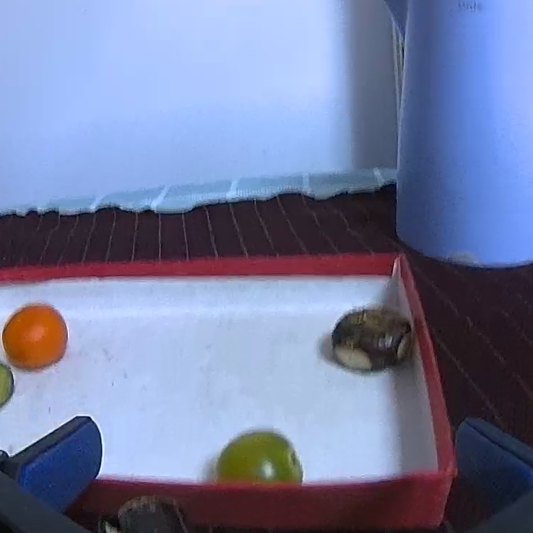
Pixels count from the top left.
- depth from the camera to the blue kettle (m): 0.37
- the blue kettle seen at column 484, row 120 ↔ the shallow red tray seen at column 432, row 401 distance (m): 0.25
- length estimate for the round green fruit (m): 0.03
